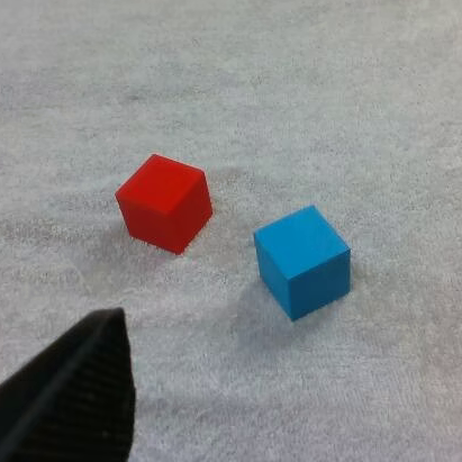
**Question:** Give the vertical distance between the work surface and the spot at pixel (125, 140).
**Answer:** 0.0 centimeters.

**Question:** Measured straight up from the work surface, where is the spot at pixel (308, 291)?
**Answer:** 2.0 centimeters.

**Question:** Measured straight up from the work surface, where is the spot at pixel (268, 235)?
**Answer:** 3.8 centimeters.

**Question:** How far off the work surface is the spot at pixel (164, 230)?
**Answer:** 1.8 centimeters.

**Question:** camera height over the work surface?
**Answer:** 31.2 centimeters.

